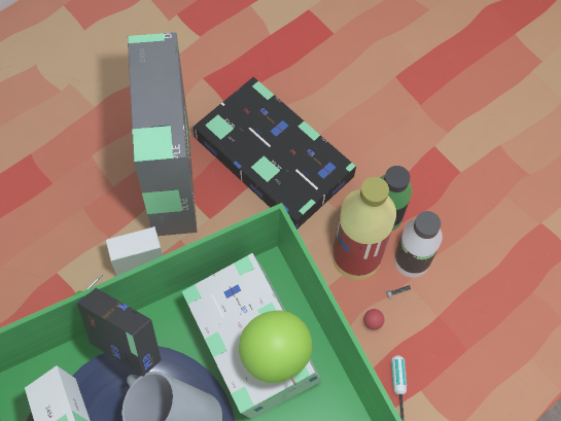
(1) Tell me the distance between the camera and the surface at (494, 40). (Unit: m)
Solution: I'd say 1.312 m.
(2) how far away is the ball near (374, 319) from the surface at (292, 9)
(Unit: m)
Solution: 0.487 m
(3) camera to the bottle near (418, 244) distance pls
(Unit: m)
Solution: 1.075 m from the camera.
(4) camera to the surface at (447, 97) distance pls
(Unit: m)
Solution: 1.271 m or so.
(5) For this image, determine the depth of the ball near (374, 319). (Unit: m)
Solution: Approximately 1.108 m.
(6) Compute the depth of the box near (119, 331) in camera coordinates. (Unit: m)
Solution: Approximately 0.966 m.
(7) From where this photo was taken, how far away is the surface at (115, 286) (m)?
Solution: Roughly 1.032 m.
